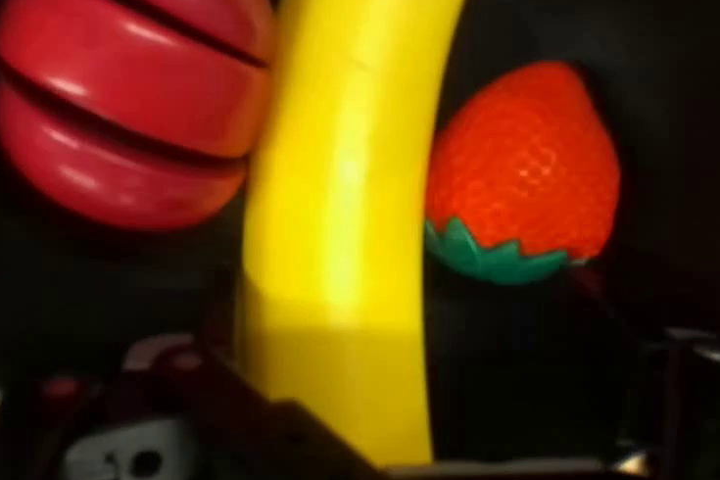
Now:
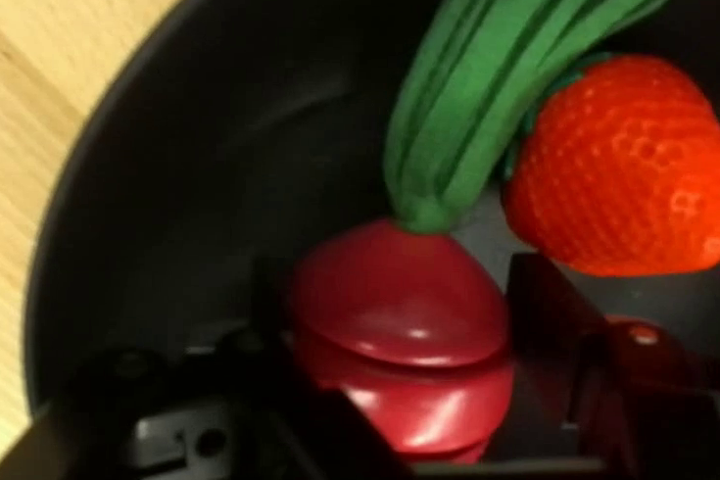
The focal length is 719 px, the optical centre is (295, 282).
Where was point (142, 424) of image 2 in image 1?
on the gripper
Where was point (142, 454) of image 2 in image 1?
on the gripper
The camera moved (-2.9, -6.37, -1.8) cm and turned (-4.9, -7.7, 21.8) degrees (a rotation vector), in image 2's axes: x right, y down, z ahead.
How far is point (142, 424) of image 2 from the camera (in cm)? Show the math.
In image 1: it moves with the camera, so can't triangulate
Depth by eye ≈ 10.5 cm
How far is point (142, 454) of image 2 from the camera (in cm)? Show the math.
In image 1: it moves with the camera, so can't triangulate
Depth by eye ≈ 10.8 cm
